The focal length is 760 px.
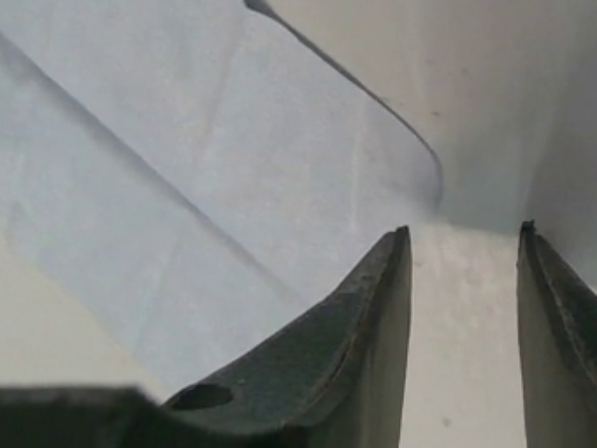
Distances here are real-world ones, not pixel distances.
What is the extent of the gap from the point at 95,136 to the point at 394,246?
4.42 inches

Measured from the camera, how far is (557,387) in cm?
8.6

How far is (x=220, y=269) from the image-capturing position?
0.692ft

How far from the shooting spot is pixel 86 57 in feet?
0.677

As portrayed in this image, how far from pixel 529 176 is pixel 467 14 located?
0.033 meters

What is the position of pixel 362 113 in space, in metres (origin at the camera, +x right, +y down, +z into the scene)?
(0.013, -0.023, 0.158)

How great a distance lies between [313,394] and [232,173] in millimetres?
119

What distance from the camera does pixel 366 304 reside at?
0.105m

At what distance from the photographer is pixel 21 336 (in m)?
0.297

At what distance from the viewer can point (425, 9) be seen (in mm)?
138

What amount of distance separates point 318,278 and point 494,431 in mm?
55

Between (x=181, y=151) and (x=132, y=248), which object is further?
(x=132, y=248)

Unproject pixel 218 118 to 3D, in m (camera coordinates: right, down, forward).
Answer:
(-0.018, -0.025, 0.186)

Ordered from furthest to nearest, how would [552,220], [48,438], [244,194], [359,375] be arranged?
1. [244,194]
2. [552,220]
3. [359,375]
4. [48,438]

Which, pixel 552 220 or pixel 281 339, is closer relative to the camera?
pixel 281 339

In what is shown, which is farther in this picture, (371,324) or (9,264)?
(9,264)

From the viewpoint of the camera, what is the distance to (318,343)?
0.093 meters

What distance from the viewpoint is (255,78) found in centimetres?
17.3

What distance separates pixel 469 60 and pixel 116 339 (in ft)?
0.534

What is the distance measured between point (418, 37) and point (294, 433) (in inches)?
3.97

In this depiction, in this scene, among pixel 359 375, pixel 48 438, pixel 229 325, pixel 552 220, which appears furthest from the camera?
pixel 229 325

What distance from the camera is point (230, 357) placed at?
22.5 centimetres

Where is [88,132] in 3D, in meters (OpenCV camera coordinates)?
(-0.055, -0.025, 0.220)
